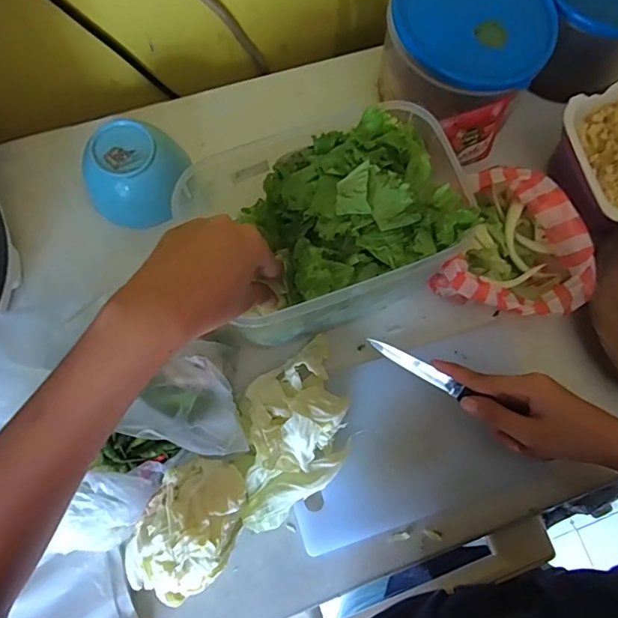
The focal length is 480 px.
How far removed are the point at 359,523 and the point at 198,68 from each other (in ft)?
1.710

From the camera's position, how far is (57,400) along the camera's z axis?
0.828 feet

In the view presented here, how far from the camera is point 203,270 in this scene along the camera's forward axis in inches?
11.03

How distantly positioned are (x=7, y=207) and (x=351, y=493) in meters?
0.423

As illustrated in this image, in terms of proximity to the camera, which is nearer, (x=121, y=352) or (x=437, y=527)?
(x=121, y=352)

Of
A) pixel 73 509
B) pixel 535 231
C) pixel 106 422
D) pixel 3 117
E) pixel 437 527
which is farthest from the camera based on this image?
pixel 3 117

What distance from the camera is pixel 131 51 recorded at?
0.543m

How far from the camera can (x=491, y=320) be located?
46.2 centimetres

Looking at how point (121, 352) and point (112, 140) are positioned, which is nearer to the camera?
point (121, 352)

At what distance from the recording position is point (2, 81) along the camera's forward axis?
1.756 ft

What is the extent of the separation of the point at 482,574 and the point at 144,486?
30.9cm

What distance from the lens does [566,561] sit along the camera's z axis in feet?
4.195

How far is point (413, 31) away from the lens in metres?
0.438

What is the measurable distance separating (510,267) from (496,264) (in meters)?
0.014

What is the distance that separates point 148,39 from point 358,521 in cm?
52.5

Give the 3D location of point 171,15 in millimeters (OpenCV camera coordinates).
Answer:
(-136, -290, 522)

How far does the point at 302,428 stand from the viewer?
389 millimetres

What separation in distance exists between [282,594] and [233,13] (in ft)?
1.864

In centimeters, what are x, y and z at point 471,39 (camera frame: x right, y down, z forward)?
(14.3, -23.2, 43.5)

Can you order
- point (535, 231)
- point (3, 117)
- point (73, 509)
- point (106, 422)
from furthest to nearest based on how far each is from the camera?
point (3, 117)
point (535, 231)
point (73, 509)
point (106, 422)

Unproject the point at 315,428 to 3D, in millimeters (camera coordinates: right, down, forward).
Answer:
(6, 102, 394)

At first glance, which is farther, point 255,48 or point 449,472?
point 255,48

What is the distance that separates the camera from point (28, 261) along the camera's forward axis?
0.478 m
